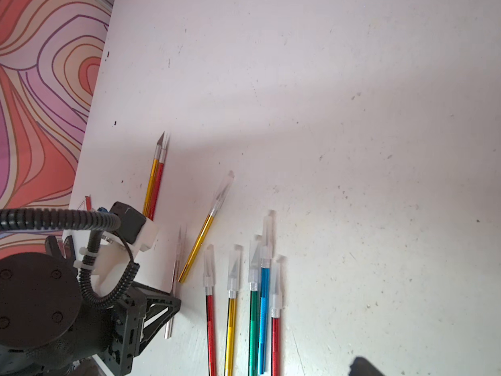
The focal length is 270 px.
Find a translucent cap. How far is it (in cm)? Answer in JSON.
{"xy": [221, 192], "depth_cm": 33.6}
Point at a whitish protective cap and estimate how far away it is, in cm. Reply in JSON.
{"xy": [211, 251], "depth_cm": 33.3}
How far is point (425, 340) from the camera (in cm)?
18.8
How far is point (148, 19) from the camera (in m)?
0.540
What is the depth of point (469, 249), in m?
0.180
